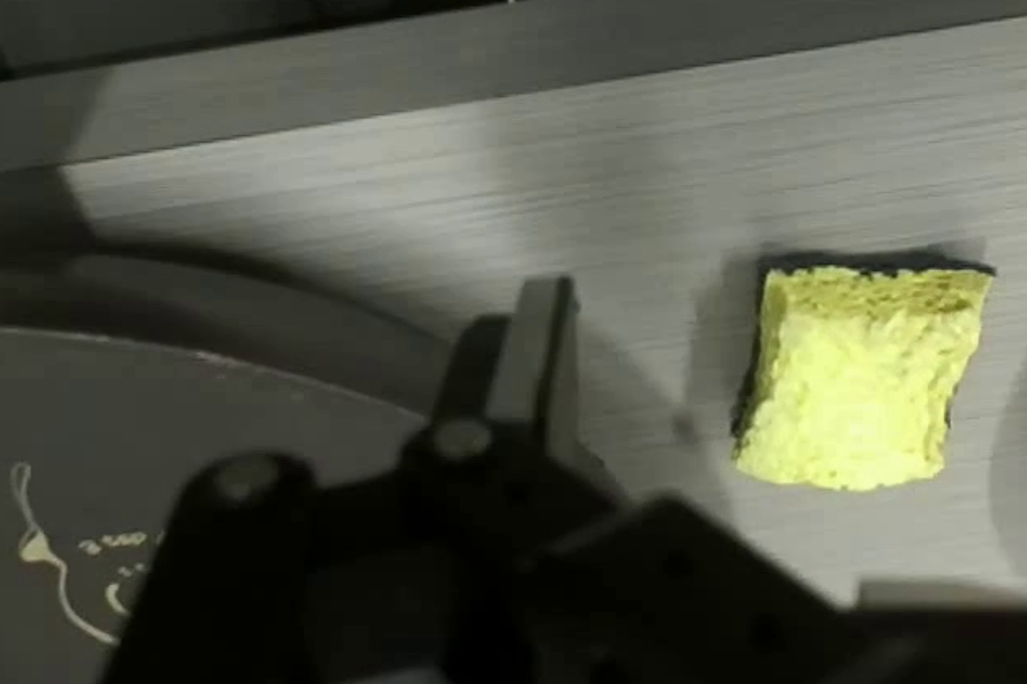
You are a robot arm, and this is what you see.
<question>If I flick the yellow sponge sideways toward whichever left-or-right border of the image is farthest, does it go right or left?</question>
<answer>Left.</answer>
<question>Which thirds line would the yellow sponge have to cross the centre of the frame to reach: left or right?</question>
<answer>Left.</answer>
